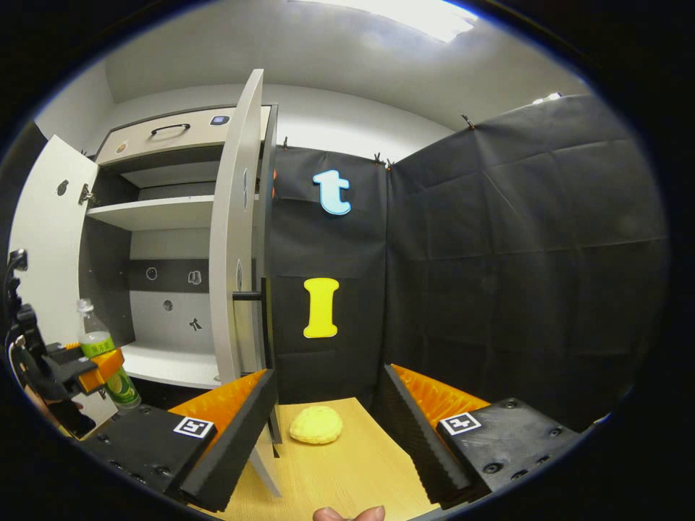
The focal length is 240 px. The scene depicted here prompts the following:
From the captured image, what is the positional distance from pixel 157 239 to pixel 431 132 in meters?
2.763

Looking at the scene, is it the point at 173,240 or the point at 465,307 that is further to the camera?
the point at 465,307

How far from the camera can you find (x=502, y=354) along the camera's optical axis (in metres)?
0.615

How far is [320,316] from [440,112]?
295.1 cm

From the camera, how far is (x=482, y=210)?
0.770 meters

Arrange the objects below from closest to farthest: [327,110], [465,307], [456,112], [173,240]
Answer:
[173,240], [465,307], [327,110], [456,112]

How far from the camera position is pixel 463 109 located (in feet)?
6.648

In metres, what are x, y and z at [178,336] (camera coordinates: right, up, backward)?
(-0.590, -0.307, -0.620)

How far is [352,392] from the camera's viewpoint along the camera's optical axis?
1102 mm

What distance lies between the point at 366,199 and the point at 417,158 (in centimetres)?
40.0

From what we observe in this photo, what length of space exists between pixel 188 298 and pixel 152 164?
1.685 ft

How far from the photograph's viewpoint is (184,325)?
25.00 inches

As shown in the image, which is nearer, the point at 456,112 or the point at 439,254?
the point at 439,254

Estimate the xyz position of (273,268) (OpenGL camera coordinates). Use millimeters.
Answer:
(-343, -39, -1036)

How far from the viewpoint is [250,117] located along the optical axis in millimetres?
220

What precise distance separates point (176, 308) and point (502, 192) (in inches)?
49.49

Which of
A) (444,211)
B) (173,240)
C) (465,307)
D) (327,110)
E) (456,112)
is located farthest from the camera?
(456,112)

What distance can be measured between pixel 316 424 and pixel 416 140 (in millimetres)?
2513

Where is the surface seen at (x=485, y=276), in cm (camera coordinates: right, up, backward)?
(50.7, -6.0, -74.4)

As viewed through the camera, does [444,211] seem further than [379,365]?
No

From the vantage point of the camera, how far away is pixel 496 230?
714 millimetres

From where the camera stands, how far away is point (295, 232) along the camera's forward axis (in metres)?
1.102

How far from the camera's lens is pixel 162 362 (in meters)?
0.437
